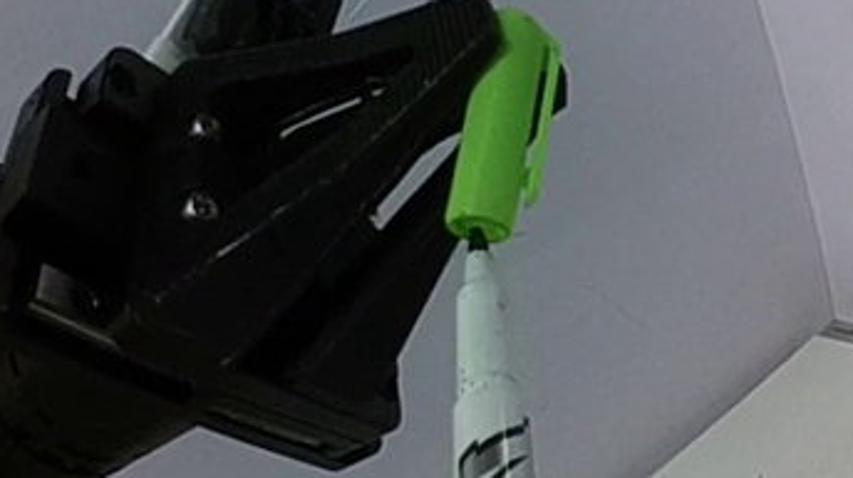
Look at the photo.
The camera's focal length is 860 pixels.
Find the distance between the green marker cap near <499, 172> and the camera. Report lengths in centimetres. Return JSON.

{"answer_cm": 13.6}

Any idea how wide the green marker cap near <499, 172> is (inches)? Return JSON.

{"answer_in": 0.5}

